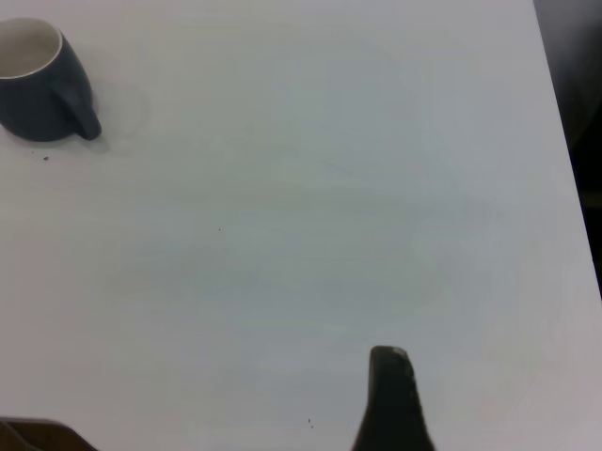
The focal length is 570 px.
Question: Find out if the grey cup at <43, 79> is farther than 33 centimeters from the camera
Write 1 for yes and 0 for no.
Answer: 1

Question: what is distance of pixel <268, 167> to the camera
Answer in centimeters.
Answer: 55.8 centimeters

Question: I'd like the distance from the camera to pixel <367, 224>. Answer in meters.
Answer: 0.530 meters

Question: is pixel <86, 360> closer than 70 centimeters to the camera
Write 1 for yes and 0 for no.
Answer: 1

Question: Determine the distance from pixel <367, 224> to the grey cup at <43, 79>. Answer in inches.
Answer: 12.2 inches

